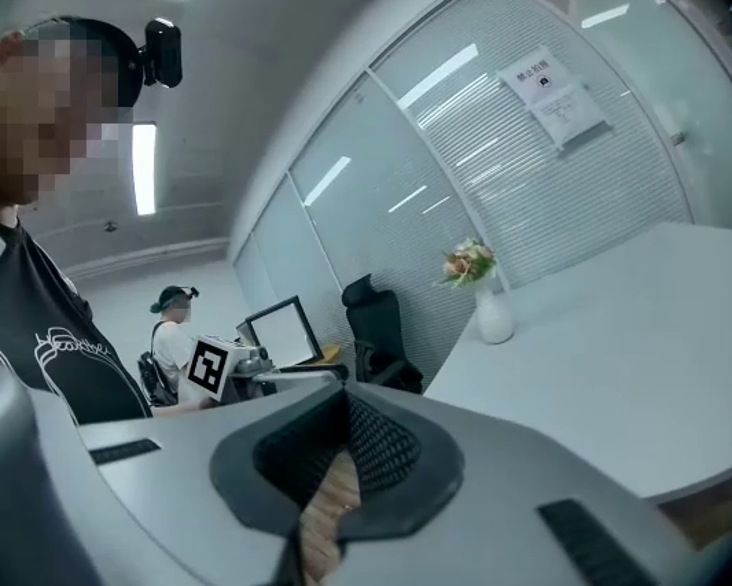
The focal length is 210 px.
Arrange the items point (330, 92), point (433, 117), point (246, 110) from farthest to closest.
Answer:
point (246, 110), point (330, 92), point (433, 117)

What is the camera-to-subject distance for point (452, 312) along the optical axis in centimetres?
122.9

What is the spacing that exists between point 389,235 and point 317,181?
800mm

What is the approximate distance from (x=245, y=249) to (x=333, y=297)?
184.9 centimetres

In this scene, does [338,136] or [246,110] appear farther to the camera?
[246,110]

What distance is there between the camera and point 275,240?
2.153 meters

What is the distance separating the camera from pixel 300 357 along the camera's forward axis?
1334 mm

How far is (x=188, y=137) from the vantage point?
5.407 feet

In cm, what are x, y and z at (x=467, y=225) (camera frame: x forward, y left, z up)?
(103.3, -54.9, 35.5)

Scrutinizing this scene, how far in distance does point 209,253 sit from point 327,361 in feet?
10.344

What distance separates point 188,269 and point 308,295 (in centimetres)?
246.0

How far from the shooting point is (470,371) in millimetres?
517

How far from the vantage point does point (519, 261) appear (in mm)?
913

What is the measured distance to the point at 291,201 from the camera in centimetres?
180.2

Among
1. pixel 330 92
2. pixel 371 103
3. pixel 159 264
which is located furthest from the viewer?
pixel 159 264

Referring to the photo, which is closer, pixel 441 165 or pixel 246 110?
pixel 441 165

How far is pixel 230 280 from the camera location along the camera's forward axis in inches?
124.35

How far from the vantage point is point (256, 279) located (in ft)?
8.899

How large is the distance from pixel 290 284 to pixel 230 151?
2.179m

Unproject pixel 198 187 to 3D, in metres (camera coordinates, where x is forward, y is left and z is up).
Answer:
(2.398, 2.565, 1.620)

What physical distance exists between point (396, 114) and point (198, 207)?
3.196 m

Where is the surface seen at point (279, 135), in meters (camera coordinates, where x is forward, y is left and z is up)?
(1.650, 0.844, 1.579)

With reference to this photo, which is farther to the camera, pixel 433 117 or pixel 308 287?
pixel 308 287
